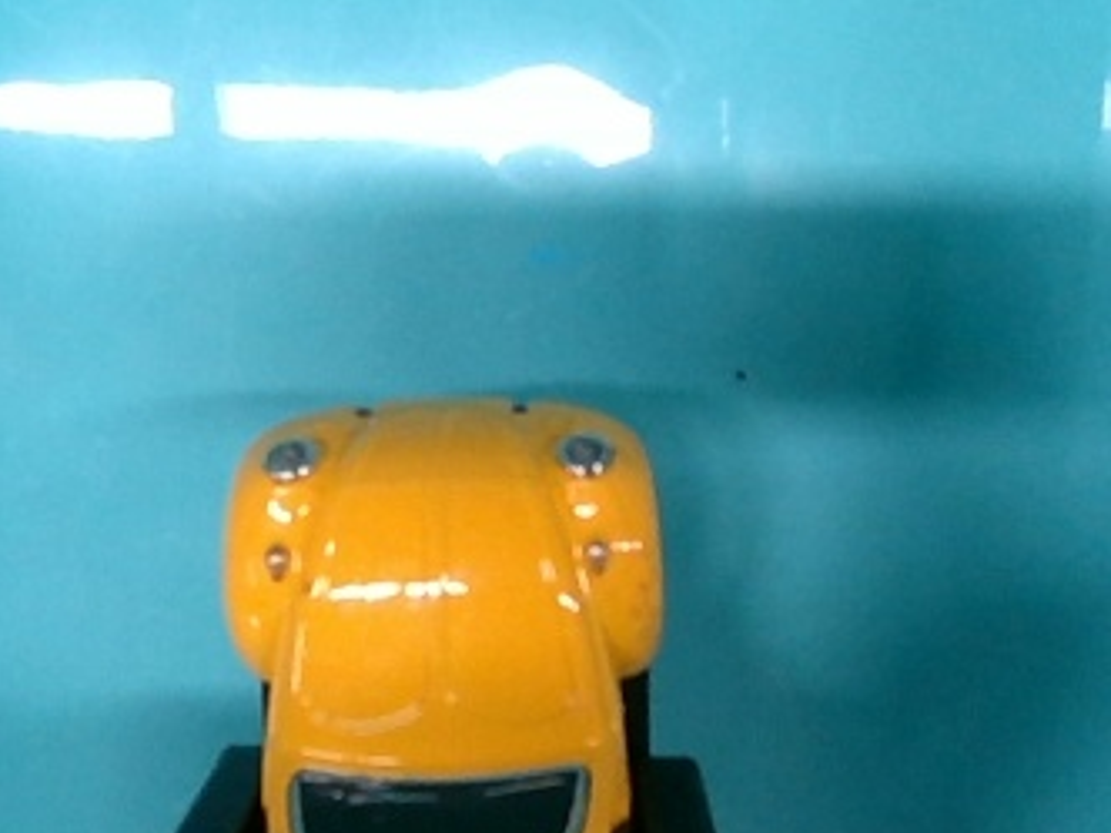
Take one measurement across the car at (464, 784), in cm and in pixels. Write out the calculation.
Real span: about 3.8 cm
Edge pixels: (259, 784), (637, 784)
Span in pixels = 637 - 259 = 378 px
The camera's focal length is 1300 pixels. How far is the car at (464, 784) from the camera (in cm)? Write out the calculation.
Distance from the camera = focal length * real span / span in pixels = 1300 * 3.8 / 378 = 13.1 cm
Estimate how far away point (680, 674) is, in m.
0.186
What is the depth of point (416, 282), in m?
0.180
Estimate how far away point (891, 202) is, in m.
0.177
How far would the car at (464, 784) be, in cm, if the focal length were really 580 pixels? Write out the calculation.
Distance from the camera = focal length * real span / span in pixels = 580 * 3.8 / 378 = 5.8 cm
